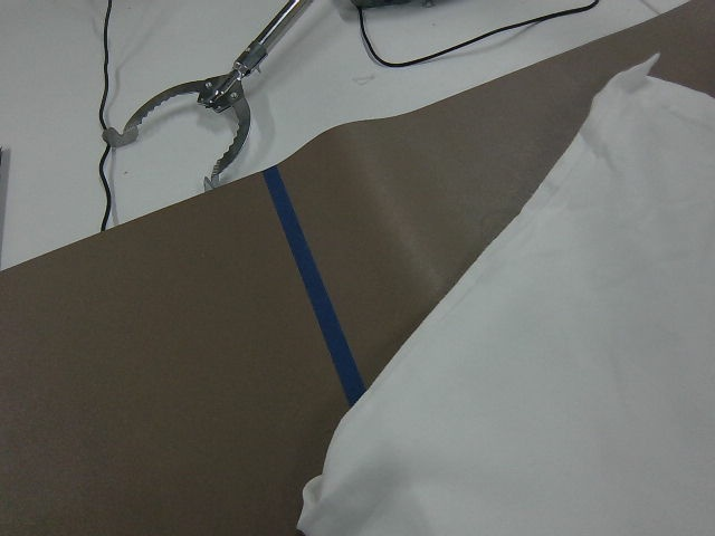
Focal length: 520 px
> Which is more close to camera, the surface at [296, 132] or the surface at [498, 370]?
Comparing the surface at [296, 132] and the surface at [498, 370], the smaller distance from the camera belongs to the surface at [498, 370].
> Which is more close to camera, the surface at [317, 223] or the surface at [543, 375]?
Comparing the surface at [317, 223] and the surface at [543, 375], the smaller distance from the camera belongs to the surface at [543, 375].
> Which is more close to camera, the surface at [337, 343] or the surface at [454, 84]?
Comparing the surface at [337, 343] and the surface at [454, 84], the smaller distance from the camera belongs to the surface at [337, 343].
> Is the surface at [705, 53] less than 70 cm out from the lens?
yep
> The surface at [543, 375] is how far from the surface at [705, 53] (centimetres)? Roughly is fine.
The direct distance between the surface at [705, 53] and the surface at [543, 375] works out to 25 cm.
